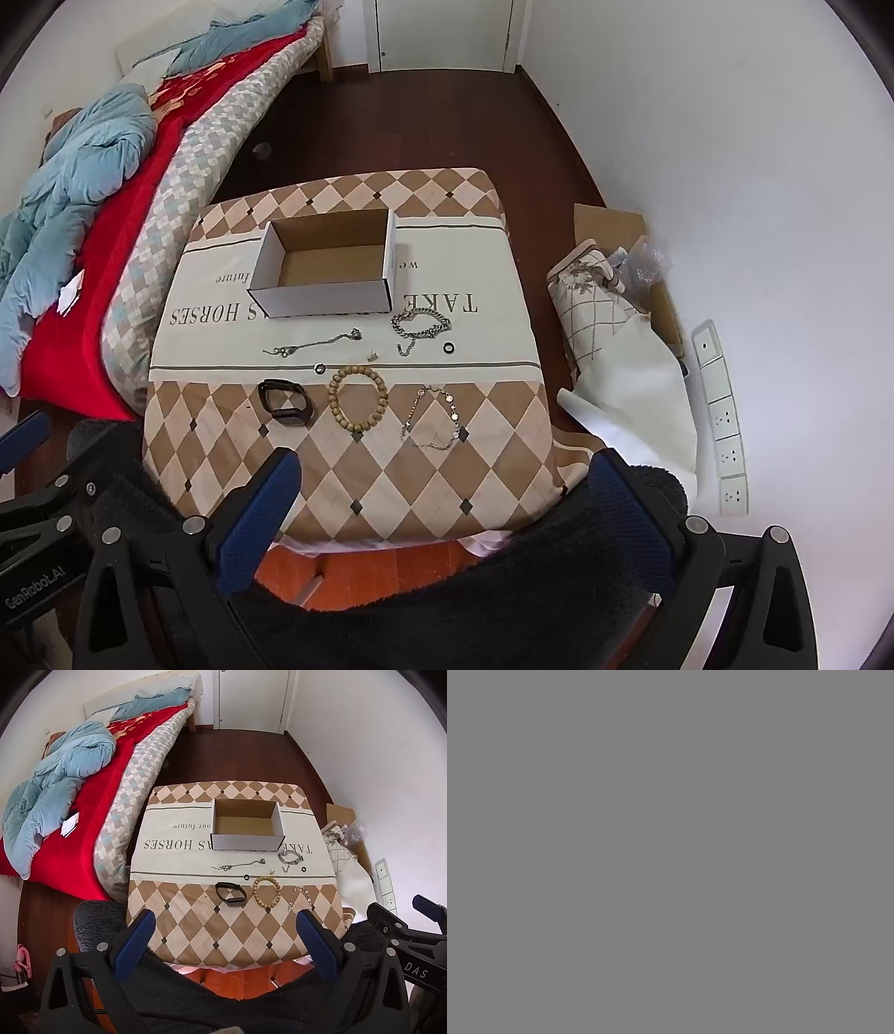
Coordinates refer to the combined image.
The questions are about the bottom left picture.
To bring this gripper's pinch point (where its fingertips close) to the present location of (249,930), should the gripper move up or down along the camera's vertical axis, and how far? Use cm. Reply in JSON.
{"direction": "down", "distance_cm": 12.3}

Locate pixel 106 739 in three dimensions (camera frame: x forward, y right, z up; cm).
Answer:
(50.5, -55.5, 55.9)

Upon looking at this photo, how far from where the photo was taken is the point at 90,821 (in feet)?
1.417

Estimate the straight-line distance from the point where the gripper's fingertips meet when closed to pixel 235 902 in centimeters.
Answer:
23.6

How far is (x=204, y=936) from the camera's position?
354mm

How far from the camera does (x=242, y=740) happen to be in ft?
5.212

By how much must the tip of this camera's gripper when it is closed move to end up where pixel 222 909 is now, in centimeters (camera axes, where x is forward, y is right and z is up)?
(25.1, -0.4, -7.8)

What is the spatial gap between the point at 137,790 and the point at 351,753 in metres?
1.265

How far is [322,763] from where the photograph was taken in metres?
1.122

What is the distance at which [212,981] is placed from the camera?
0.650 metres

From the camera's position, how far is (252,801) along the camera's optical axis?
0.446 meters

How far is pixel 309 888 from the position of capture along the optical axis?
1.333 feet

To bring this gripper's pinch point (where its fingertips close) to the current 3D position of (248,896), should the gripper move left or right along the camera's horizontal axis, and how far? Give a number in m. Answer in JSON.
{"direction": "right", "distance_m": 0.055}

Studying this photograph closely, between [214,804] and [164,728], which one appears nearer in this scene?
[214,804]

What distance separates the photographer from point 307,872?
0.425m

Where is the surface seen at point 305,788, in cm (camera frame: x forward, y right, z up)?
(124.7, 67.7, 60.2)

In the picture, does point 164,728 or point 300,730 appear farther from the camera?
point 300,730

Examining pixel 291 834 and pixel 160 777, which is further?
pixel 160 777

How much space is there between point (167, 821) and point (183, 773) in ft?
3.335

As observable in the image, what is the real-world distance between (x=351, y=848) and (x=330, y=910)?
0.684 m

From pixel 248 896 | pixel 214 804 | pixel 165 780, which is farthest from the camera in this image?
pixel 165 780

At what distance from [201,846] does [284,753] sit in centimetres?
166.9

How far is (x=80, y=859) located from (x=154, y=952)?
35.4cm

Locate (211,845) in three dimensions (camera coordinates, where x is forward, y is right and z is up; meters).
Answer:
(0.434, -0.035, 0.038)

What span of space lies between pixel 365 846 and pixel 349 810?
0.781 ft

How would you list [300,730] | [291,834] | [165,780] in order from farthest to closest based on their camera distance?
[300,730]
[165,780]
[291,834]

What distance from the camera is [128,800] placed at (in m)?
0.532
